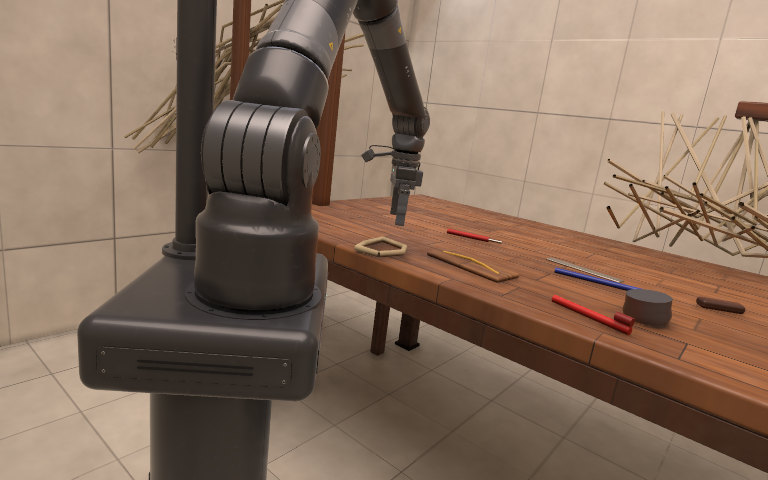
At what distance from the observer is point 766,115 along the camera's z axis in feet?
5.57

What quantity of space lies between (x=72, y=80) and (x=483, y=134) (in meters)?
2.18

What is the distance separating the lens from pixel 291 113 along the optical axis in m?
0.54

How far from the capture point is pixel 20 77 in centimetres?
172.4

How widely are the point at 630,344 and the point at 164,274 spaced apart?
29.53 inches

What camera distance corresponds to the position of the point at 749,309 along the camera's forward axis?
42.38 inches

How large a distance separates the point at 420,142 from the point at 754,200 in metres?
1.20

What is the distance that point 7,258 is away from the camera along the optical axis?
183.2cm

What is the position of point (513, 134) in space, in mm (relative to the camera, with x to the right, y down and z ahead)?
(787, -641, 2862)

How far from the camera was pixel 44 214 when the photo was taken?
1888 millimetres

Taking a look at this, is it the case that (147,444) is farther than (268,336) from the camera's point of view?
Yes

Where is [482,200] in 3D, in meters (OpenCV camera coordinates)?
(0.638, -0.256, 3.048)

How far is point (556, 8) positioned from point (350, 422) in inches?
94.80

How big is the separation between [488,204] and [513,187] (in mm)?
201

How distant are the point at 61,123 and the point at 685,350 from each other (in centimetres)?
217.2

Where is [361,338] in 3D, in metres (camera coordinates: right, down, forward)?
(-0.112, 0.489, 2.335)

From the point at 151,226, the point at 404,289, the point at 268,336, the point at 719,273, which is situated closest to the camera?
the point at 268,336

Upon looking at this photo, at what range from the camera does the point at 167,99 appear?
1966 millimetres

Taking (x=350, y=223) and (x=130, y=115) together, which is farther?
(x=130, y=115)

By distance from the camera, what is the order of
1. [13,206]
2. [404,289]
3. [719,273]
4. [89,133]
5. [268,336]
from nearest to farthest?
[268,336], [404,289], [719,273], [13,206], [89,133]

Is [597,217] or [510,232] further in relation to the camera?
[597,217]

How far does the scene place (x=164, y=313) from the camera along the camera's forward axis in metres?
0.53

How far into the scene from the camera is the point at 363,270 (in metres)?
1.14
